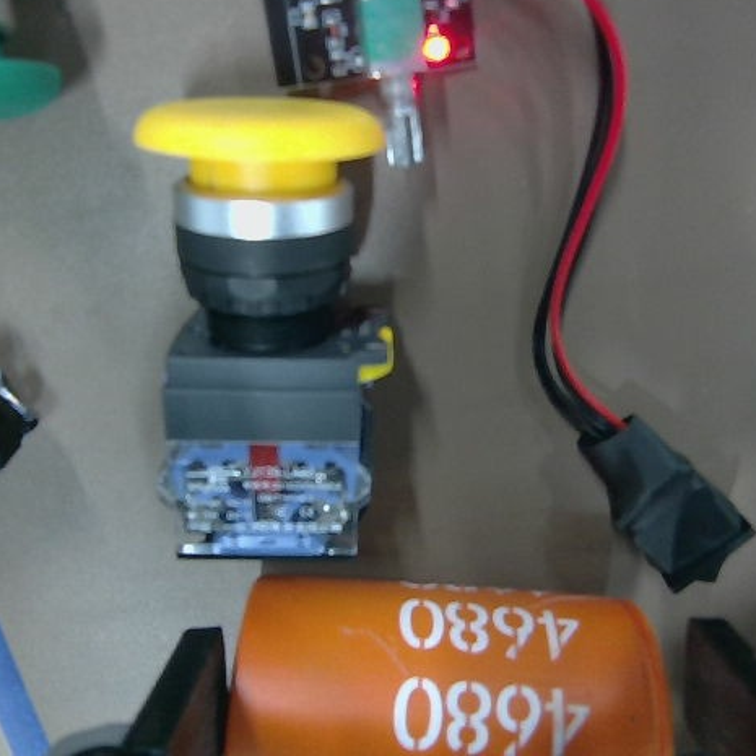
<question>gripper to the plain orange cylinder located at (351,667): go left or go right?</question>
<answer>left</answer>
